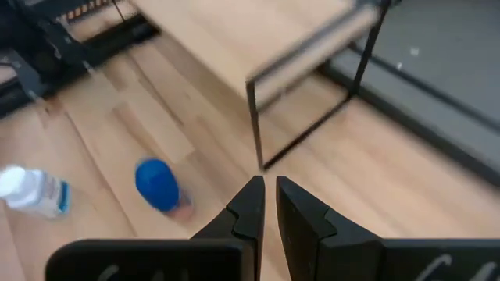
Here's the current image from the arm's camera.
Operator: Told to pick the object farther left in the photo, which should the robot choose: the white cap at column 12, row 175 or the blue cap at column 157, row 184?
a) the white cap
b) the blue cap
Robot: a
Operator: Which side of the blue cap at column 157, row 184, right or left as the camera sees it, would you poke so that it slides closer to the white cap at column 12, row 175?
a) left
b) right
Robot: b
